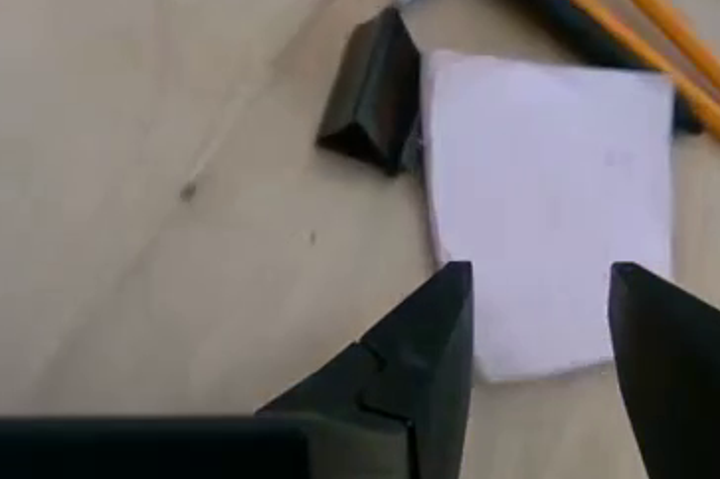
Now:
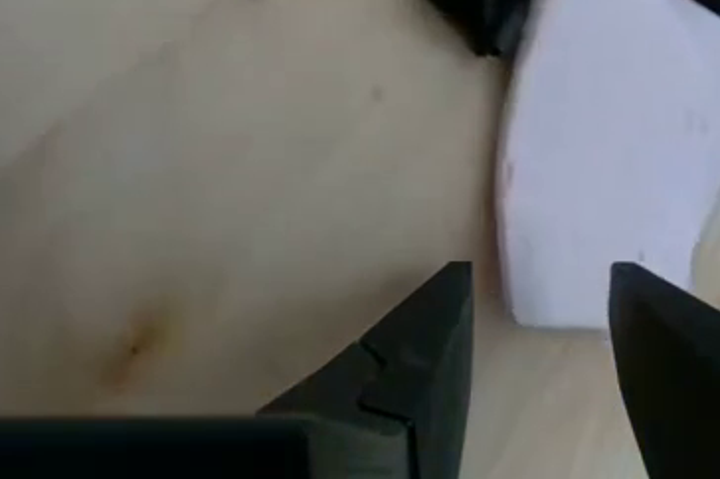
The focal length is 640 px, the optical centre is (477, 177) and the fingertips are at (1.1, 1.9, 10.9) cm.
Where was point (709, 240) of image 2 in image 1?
[686, 252]
